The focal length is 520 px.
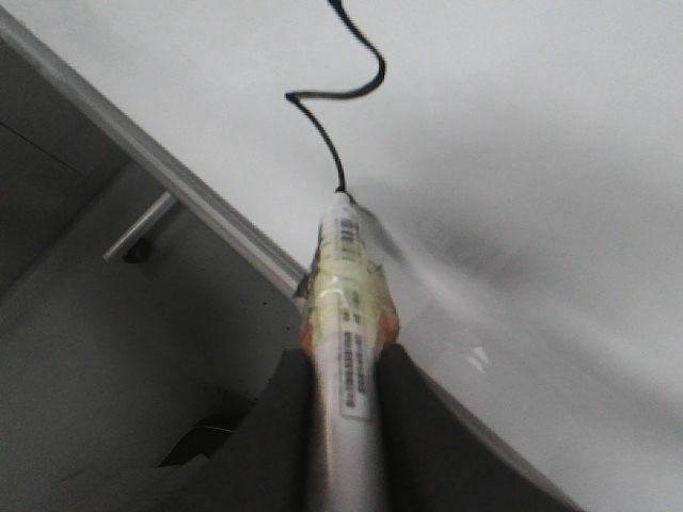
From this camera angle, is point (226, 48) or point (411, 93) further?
point (226, 48)

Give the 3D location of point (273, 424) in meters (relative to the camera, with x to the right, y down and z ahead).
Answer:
(-0.011, 0.028, 0.083)

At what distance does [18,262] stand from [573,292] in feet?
4.633

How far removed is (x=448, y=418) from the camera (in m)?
0.084

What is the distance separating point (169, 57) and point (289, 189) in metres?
0.080

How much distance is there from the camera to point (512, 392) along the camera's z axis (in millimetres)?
178

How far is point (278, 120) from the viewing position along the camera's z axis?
19.6cm

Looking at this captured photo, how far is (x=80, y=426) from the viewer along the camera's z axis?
3.765 ft

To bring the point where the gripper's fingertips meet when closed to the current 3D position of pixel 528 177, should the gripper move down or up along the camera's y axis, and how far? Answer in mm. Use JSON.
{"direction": "up", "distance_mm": 50}

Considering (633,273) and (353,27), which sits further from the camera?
(353,27)

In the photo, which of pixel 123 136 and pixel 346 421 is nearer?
pixel 346 421

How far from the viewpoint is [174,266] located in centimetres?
121.0

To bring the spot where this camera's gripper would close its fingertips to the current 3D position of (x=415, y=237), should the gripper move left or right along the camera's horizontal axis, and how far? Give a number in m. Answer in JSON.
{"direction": "right", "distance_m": 0.023}

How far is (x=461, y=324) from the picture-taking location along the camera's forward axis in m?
0.180

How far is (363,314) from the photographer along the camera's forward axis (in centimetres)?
12.1

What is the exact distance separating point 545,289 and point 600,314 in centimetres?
1.5

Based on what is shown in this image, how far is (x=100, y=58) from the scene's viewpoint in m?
0.263

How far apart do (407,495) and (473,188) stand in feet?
0.315

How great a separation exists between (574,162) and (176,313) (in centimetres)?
114.8

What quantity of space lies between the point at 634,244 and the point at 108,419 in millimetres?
1226

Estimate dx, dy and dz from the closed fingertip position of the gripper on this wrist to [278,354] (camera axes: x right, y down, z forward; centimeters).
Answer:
(-14.2, 19.7, 97.3)

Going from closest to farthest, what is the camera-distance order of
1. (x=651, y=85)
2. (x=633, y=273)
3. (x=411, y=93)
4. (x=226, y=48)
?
(x=651, y=85) < (x=633, y=273) < (x=411, y=93) < (x=226, y=48)

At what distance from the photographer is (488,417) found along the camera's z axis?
0.191 metres

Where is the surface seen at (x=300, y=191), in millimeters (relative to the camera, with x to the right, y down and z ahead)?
(-18, -21, 206)

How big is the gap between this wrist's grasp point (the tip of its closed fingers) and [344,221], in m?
0.056

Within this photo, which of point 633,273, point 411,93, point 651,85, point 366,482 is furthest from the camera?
point 411,93

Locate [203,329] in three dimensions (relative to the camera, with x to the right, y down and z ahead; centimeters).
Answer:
(-31.3, 18.5, 115.0)
